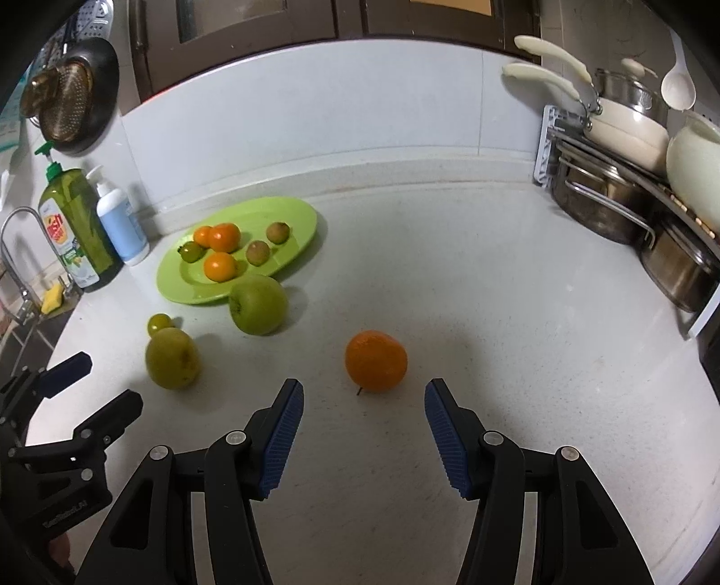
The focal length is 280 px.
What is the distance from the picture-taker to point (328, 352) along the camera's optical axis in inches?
8.21

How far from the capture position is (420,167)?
39.5cm

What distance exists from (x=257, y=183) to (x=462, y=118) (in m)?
0.342

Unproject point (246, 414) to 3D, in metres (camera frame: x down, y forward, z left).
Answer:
(0.075, 0.175, 0.084)

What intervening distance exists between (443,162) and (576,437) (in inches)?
16.34

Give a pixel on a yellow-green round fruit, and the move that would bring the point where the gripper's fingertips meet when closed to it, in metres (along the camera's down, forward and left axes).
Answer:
(172, 358), offset (-0.001, 0.035, 0.140)

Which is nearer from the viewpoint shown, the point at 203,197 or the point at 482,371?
the point at 482,371

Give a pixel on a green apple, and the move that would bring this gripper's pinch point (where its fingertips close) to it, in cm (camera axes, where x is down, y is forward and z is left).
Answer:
[258,304], offset (-4.0, 6.6, 7.9)

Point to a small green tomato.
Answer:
(160, 323)

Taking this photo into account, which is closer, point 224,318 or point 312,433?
point 312,433

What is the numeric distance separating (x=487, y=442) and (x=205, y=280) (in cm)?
30.9

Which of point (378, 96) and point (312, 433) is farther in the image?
point (378, 96)

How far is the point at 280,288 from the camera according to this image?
0.697 ft

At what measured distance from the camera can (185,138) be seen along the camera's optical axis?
0.988 feet

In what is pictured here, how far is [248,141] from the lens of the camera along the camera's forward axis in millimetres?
334

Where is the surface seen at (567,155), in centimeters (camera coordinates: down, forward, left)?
(-23.6, 29.0, -31.2)

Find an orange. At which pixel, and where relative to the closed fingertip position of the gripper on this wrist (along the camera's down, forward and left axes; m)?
(376, 360), offset (-0.006, 0.032, -0.006)

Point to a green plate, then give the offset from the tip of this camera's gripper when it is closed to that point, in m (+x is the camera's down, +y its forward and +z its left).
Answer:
(297, 216), offset (-0.154, 0.202, 0.085)

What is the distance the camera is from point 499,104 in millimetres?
325

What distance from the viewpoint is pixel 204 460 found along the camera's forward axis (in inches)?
2.39

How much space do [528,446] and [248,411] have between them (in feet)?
0.635

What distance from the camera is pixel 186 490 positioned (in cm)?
5.7
